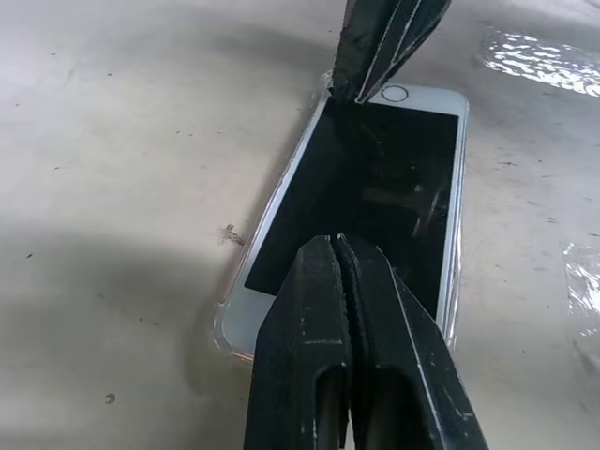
the spot at pixel <543, 414> range from camera - 0.091 metres
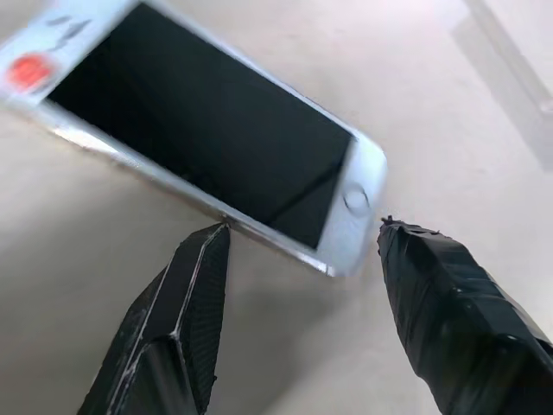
the spot at pixel <333, 195> range from camera - 0.118 metres
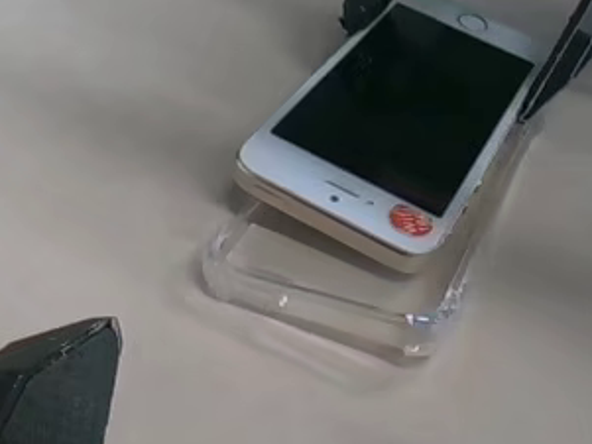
the white smartphone located at <388, 124> range from camera - 0.216 metres
